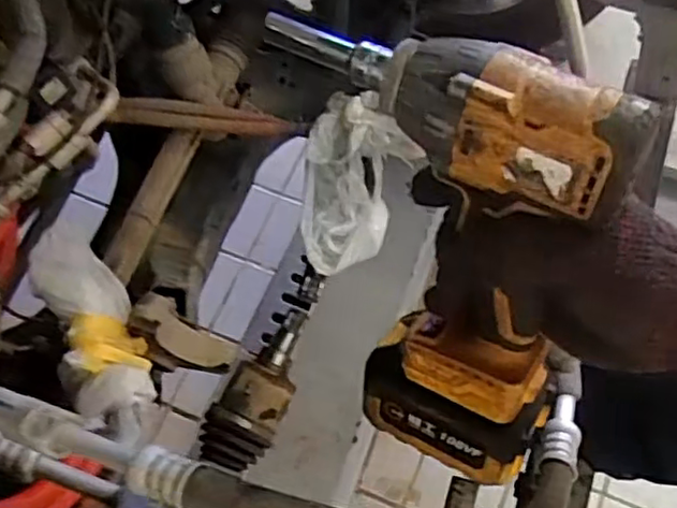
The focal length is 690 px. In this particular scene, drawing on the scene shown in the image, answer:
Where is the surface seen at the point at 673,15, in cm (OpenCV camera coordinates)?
(40.3, -28.7, 80.9)

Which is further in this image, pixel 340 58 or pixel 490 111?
pixel 340 58

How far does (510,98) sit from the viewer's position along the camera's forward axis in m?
0.296

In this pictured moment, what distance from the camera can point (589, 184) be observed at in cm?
28.9

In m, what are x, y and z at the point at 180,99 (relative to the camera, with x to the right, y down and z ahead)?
(-0.201, -0.198, 0.925)

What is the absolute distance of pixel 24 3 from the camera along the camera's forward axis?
530 millimetres

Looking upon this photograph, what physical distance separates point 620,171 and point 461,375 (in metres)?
0.160

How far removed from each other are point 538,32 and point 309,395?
0.774 m

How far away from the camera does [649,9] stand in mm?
814

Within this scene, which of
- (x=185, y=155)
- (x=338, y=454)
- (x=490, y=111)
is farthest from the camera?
(x=338, y=454)

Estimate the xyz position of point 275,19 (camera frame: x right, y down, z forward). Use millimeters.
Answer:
(-32, -124, 376)

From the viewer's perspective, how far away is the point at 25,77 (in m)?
0.538

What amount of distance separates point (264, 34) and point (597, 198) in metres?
0.849

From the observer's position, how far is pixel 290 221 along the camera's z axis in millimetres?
1870

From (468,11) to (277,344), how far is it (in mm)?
765

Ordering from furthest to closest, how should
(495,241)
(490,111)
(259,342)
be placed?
(259,342), (495,241), (490,111)

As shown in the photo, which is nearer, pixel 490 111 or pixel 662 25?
pixel 490 111

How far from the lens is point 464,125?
0.307 meters

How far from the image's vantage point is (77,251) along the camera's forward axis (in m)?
0.765

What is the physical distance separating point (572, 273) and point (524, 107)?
8.1 centimetres

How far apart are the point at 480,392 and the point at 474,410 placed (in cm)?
1.7

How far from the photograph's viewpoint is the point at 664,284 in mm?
308

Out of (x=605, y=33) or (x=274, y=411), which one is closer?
(x=274, y=411)
